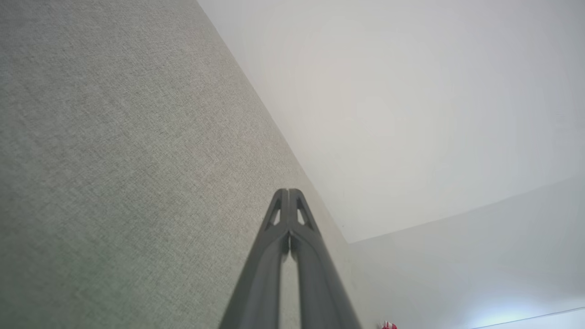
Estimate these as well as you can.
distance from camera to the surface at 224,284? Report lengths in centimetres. 19 cm
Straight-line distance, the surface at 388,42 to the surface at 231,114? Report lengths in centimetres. 43 cm
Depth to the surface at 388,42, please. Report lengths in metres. 0.51 m
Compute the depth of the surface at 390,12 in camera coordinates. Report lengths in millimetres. 476 mm
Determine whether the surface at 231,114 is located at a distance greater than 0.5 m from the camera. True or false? False
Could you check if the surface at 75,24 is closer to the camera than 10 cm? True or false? False
